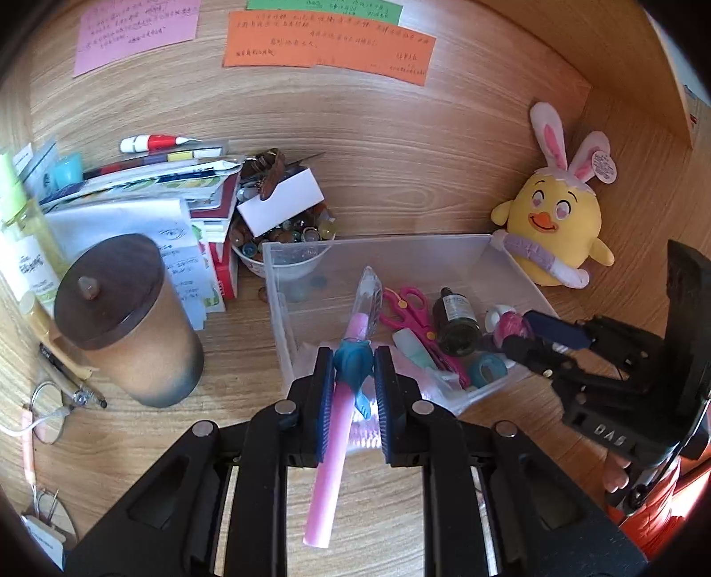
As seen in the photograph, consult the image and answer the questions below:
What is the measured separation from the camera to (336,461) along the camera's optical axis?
0.100 m

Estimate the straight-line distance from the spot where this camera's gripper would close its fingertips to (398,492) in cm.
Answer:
13.0

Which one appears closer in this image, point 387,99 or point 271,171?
point 271,171

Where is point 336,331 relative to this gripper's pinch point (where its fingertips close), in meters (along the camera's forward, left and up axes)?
(0.126, 0.018, -0.008)

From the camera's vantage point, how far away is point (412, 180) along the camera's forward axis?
32.9 cm

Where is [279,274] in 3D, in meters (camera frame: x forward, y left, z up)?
(0.236, 0.068, 0.012)

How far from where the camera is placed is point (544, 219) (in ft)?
0.993

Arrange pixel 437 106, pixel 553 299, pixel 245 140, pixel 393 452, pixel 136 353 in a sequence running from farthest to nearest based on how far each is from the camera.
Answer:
pixel 553 299 > pixel 437 106 > pixel 245 140 > pixel 136 353 > pixel 393 452

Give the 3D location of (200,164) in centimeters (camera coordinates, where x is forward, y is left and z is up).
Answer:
(15.3, 10.7, 8.5)

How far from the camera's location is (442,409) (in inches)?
2.93

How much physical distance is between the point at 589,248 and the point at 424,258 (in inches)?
10.24

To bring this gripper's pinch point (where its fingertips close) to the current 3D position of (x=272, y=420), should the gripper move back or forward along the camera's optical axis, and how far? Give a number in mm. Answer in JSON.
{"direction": "back", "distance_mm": 62}

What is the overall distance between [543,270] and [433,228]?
0.178m

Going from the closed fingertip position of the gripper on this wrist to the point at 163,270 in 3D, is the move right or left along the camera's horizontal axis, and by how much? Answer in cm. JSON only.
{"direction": "left", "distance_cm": 11.3}

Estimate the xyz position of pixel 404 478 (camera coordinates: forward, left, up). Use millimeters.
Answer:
(171, -38, -148)

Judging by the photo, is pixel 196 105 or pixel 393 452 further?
pixel 196 105

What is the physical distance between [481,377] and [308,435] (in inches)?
8.21

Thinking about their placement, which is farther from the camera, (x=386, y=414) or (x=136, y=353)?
(x=136, y=353)

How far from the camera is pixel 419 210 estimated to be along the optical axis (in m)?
0.367

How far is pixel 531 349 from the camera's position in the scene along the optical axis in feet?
0.470

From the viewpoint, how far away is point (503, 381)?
160 millimetres

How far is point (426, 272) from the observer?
29.8 cm

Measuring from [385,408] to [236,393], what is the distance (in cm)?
16.8

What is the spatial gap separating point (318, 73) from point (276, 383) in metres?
0.289

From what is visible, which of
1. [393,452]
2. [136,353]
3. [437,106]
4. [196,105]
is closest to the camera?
[393,452]

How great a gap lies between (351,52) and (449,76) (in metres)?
0.117

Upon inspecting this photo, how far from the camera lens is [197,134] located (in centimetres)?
20.9
